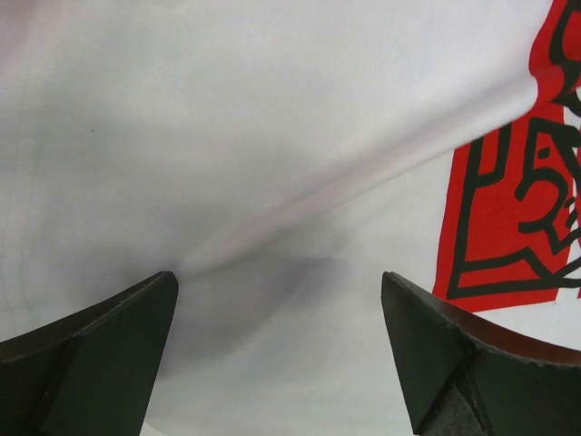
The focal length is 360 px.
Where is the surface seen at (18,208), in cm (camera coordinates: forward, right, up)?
(12.7, -10.1, 0.5)

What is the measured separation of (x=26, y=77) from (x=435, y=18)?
16.5 cm

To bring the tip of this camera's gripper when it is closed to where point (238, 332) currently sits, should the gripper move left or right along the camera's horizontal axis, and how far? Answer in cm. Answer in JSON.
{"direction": "left", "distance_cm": 1.9}

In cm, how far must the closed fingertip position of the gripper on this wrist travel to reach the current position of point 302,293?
3.0

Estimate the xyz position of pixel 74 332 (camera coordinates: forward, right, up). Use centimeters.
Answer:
(8.4, -5.3, -2.7)

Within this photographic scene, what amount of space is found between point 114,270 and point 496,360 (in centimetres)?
13.6

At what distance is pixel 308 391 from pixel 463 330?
0.424ft

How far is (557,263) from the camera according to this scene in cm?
22.8

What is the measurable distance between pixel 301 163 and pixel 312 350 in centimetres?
9.7

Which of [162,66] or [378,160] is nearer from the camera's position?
[162,66]

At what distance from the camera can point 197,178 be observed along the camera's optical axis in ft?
0.474

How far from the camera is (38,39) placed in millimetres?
117

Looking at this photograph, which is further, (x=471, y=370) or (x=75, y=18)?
(x=75, y=18)

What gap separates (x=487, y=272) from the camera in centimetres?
21.0

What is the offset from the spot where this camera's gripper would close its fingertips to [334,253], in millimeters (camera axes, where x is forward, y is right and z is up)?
(25, 27, 8)

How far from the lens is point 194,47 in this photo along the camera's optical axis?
132 millimetres

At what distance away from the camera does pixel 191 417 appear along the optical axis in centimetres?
17.2

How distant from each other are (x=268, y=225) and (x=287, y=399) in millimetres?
97

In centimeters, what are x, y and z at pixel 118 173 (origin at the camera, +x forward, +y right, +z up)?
(13.5, -6.8, 1.8)

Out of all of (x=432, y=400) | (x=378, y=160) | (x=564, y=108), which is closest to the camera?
(x=432, y=400)

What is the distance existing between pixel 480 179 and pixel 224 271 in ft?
0.468

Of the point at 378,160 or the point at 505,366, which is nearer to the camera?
the point at 505,366

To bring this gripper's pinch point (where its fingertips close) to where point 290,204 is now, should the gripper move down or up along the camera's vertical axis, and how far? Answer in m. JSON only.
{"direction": "up", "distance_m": 0.032}

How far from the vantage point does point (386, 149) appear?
0.168 metres

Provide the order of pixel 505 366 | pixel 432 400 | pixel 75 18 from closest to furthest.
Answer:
pixel 505 366
pixel 432 400
pixel 75 18

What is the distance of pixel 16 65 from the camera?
117mm

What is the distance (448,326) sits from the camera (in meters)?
0.087
